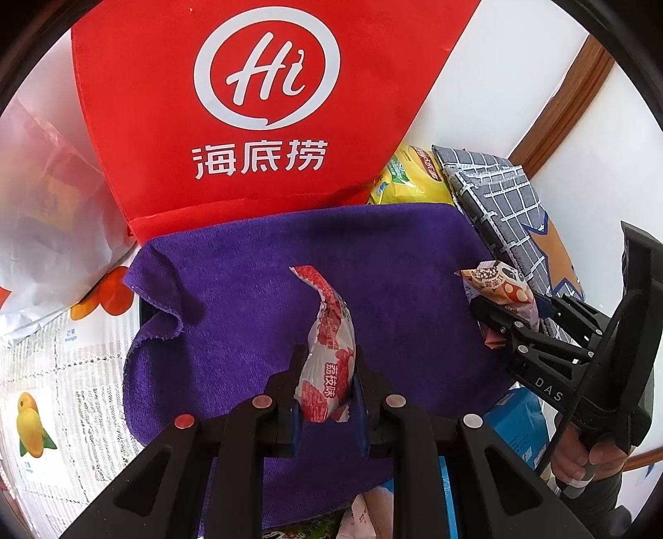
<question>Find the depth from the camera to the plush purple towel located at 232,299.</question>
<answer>Its depth is about 19.0 centimeters.</answer>
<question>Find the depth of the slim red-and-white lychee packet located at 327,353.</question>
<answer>Its depth is about 9.4 centimeters.</answer>
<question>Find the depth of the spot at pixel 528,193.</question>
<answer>Its depth is about 32.2 centimeters.</answer>
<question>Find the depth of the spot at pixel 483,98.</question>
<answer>Its depth is about 26.0 centimeters.</answer>
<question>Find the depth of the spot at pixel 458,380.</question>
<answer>Its depth is about 19.6 centimeters.</answer>
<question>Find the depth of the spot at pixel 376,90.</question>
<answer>Its depth is about 12.7 centimeters.</answer>
